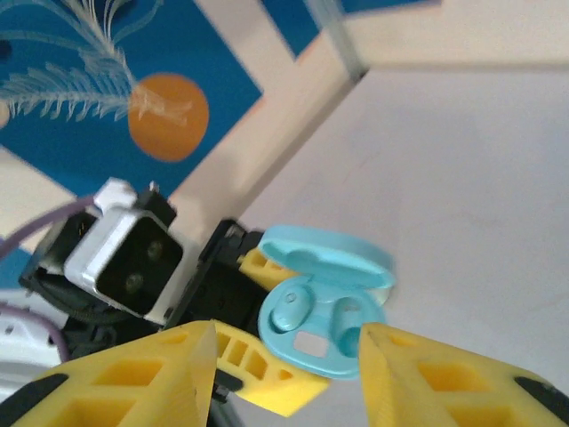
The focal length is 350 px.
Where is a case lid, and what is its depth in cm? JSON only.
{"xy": [329, 262], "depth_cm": 16.3}
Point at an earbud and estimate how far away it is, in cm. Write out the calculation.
Position in the image: (291, 310)
Endpoints: (278, 328), (307, 289)
Size in pixels = sqrt((307 - 278)**2 + (328 - 289)**2) = 49 px
Real size ~ 2.2 cm
Distance from the camera = focal length * real size / size in pixels = 350 * 2.2 / 49 = 15.7 cm
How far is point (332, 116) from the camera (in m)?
0.812
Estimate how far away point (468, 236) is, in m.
0.457
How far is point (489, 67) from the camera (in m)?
0.625
